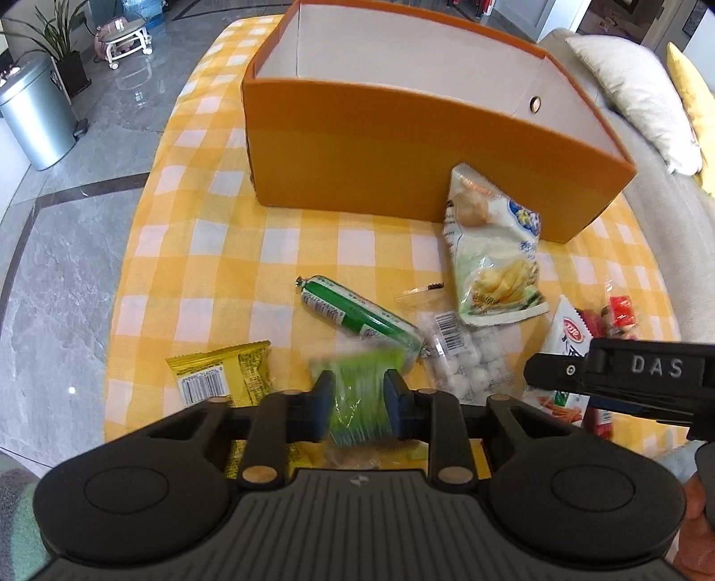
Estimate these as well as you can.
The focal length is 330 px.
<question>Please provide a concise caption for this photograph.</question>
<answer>A black gripper is positioned over packaged items on a checked tablecloth, beside an open box.</answer>
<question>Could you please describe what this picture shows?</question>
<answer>The picture shows a black gripper above a table covered with a yellow and white checked cloth, on which assorted packages lie in front of an open orange-brown box, with a grey tiled floor and a cushioned seat in the background.</answer>
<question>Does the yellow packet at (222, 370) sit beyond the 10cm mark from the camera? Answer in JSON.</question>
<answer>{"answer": true}</answer>
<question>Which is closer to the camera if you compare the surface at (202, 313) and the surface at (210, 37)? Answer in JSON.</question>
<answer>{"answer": "surface at (202, 313)"}</answer>
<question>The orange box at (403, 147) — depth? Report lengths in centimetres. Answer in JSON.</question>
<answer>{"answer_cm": 18.9}</answer>
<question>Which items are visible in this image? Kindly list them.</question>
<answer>Visible items include an open orange-brown box, several packaged goods, a green tube-shaped package, a checked tablecloth, a black gripper, cushions, a potted plant and a metallic bin.</answer>
